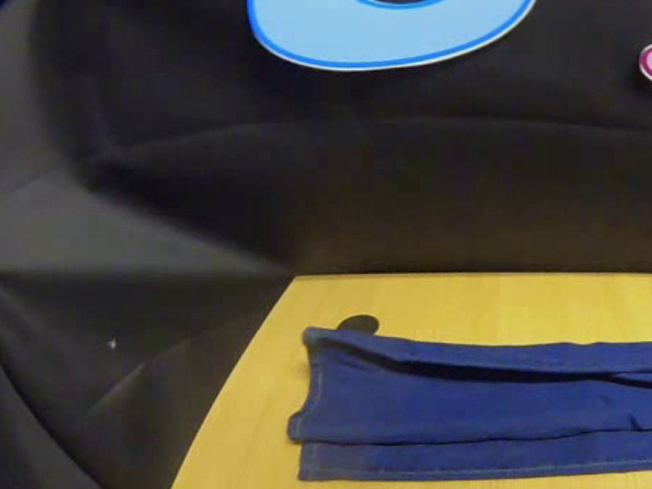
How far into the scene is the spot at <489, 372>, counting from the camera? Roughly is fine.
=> 0.43 m.
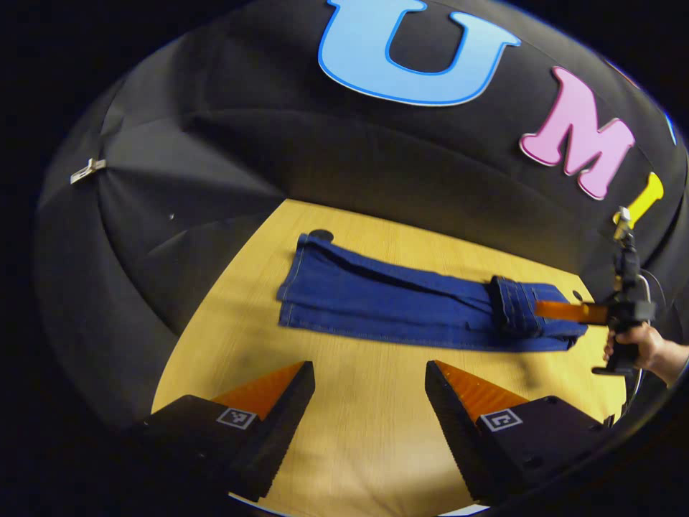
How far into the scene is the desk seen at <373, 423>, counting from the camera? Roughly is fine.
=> 0.22 m.
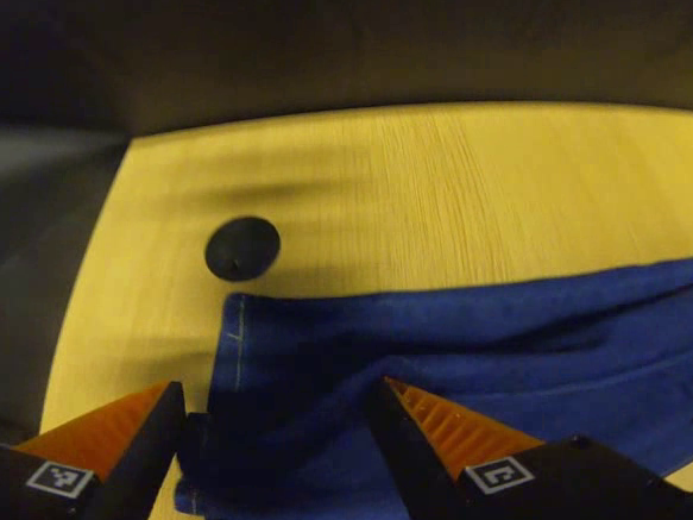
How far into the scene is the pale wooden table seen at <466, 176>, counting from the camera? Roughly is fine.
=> 0.27 m.
